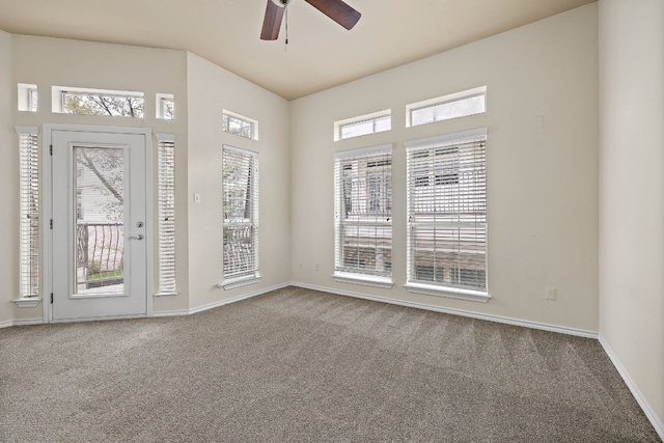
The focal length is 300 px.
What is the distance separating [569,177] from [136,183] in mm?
4680

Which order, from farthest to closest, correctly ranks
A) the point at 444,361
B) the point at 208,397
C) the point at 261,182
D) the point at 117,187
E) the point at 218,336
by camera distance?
the point at 261,182, the point at 117,187, the point at 218,336, the point at 444,361, the point at 208,397

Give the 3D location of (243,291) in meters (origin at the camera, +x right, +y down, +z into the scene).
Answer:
(-1.30, 1.02, 4.40)

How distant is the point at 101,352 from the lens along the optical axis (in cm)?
264

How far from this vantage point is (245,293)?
4.42 m

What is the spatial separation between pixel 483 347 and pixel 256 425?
2066mm

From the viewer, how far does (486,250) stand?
3430 mm

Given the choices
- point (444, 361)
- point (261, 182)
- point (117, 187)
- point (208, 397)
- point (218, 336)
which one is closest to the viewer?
point (208, 397)

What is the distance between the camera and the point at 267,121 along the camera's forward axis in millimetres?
4773

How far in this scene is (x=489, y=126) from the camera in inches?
132

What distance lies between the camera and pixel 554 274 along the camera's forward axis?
9.93 feet

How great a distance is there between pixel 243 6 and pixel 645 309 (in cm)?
396

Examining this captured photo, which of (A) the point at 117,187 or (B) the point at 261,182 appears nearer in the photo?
(A) the point at 117,187

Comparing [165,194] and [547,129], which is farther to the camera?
[165,194]

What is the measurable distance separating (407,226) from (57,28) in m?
4.53

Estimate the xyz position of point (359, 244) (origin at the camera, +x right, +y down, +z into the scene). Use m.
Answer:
(0.41, 0.34, 4.51)

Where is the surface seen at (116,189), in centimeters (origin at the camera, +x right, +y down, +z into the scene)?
(-254, -38, 353)

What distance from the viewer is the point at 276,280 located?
4.97 metres

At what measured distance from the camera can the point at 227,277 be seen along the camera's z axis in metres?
4.21

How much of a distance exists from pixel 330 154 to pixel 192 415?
148 inches

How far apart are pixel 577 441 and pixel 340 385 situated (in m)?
1.33

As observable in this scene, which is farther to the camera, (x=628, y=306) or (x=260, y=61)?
(x=260, y=61)

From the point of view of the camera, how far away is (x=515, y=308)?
10.6ft
